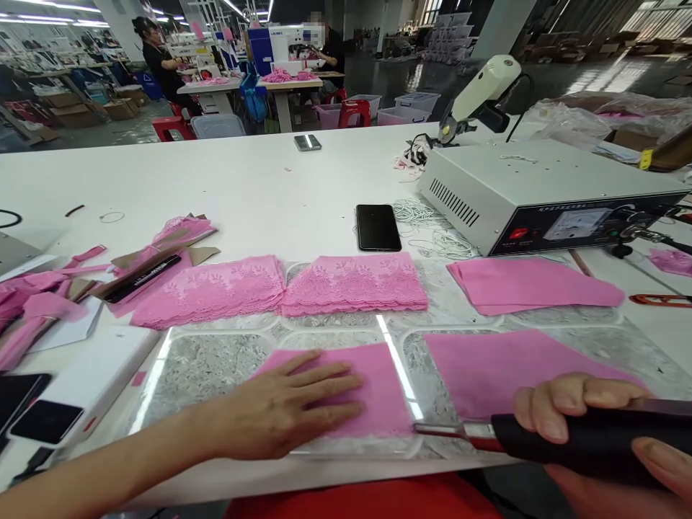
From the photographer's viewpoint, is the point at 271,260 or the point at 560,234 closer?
the point at 271,260

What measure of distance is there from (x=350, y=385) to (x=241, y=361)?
0.435 ft

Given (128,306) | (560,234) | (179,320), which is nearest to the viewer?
(179,320)

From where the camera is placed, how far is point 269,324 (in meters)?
0.296

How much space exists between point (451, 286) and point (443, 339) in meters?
0.109

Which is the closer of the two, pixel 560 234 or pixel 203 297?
pixel 203 297

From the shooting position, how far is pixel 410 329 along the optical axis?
0.309m

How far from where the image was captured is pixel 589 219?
398 millimetres

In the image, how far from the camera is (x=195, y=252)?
39.1cm

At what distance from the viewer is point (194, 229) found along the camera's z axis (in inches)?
15.90

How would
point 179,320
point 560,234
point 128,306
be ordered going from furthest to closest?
point 560,234
point 128,306
point 179,320

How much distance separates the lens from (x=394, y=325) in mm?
312

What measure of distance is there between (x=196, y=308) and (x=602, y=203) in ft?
2.031

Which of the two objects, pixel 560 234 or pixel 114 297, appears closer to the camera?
pixel 114 297

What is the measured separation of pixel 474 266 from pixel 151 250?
0.542m

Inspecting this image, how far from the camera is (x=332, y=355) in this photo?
0.884ft

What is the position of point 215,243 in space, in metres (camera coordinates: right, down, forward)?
(-0.279, -0.046, 0.453)

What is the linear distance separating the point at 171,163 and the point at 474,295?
1.449 metres

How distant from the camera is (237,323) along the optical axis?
0.964 feet

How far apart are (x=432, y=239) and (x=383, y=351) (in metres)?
0.295

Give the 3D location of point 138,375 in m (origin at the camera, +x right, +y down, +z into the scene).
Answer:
(-0.252, 0.188, 0.246)

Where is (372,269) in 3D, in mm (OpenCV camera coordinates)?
(38, 19, 348)

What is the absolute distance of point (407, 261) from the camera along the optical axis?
0.370 m
